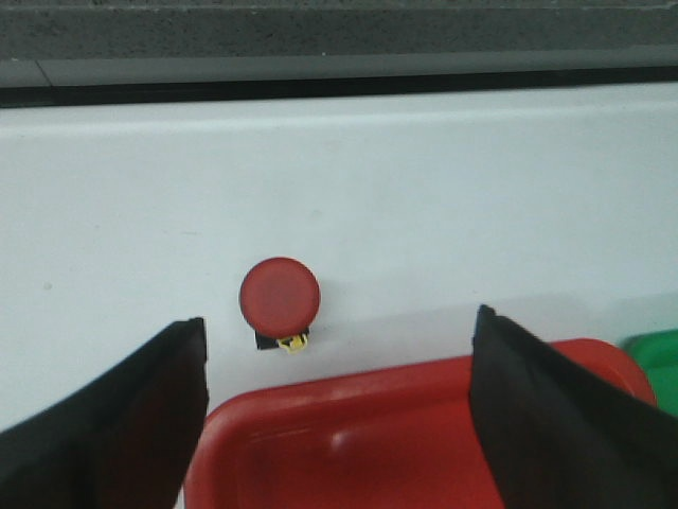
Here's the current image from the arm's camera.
How far does the spot at [263, 37] lie from the point of view of this shot?
The camera sees the spot at [263, 37] at a depth of 11.6 inches.
How far does the spot at [379, 175] lie from the point of view of this shot?
The camera sees the spot at [379, 175] at a depth of 14.3 inches.
How far does the spot at [220, 328] lie from the point of view of this shot?
The camera sees the spot at [220, 328] at a depth of 12.4 inches.
How far does the spot at [19, 104] lie from the point of view of this shot?
The camera sees the spot at [19, 104] at a depth of 13.5 inches.
How far does the spot at [557, 323] lie from the point of view of this shot?
The camera sees the spot at [557, 323] at a depth of 13.4 inches.
